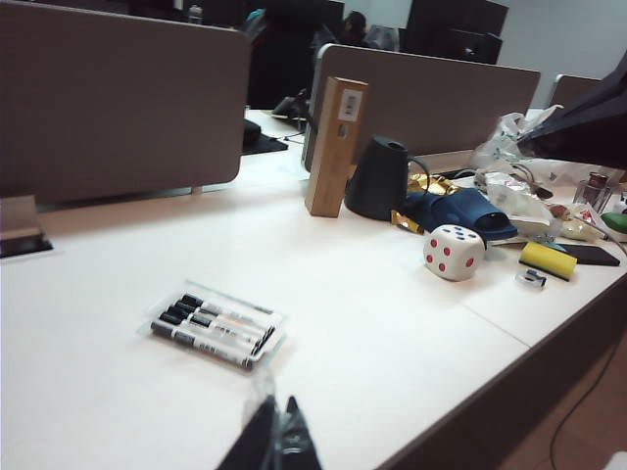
**With the camera at the origin and axes x right, y down, z forward, what are the coordinates of the large die in m?**
(0.239, 0.024, 0.806)

